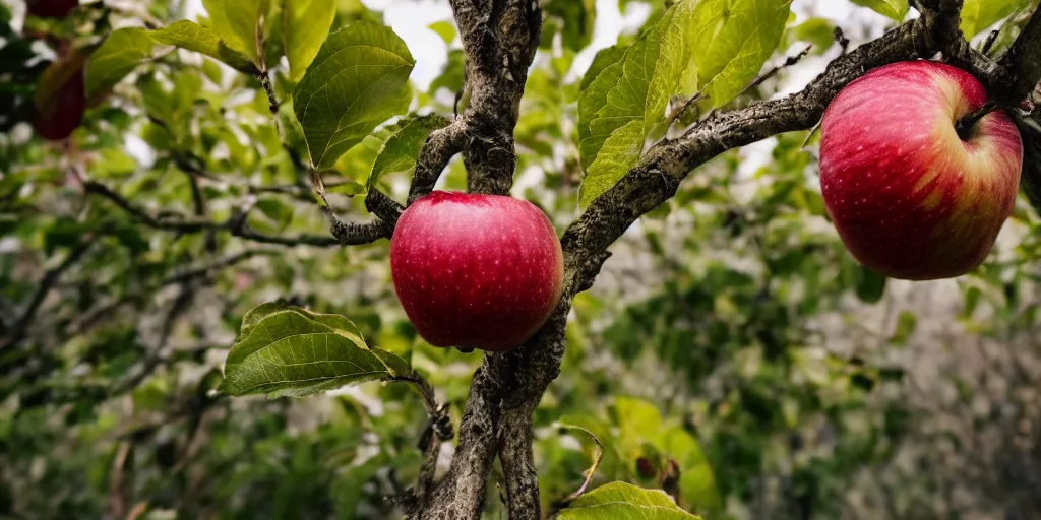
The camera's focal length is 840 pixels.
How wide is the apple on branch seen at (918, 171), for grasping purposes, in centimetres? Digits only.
7.8
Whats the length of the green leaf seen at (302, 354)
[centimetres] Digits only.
6.8
